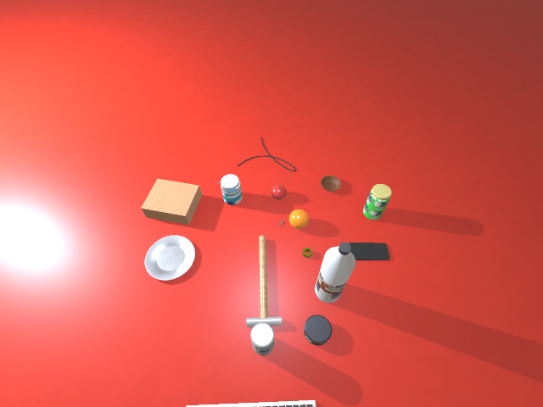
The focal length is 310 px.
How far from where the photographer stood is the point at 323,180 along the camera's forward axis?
131.8cm

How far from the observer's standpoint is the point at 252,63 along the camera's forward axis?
6.244ft

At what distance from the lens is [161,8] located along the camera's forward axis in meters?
2.378

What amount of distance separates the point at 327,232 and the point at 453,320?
0.494 m

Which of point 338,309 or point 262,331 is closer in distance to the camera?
point 262,331

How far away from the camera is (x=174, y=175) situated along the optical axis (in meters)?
1.355

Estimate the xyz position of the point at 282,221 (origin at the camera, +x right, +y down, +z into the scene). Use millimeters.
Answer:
(42, 72, 1204)

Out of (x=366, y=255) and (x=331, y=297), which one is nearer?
(x=331, y=297)

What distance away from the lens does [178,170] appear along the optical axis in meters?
1.373

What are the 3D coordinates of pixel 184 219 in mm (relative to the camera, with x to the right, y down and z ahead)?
(-334, 60, 1172)

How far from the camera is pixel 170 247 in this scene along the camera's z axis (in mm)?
1141

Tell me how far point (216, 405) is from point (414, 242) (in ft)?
2.835

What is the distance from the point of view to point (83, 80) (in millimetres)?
1793

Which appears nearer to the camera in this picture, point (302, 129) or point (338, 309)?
point (338, 309)

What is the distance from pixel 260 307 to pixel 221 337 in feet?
0.497

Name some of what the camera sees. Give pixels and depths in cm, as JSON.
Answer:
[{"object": "hammer", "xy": [263, 291], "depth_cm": 101.9}, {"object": "bowl", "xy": [331, 183], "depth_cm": 132.1}, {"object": "jar", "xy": [231, 189], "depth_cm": 117.6}, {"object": "plate", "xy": [170, 257], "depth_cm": 111.7}]

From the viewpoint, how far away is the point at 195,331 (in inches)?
38.16

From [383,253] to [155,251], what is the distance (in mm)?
838
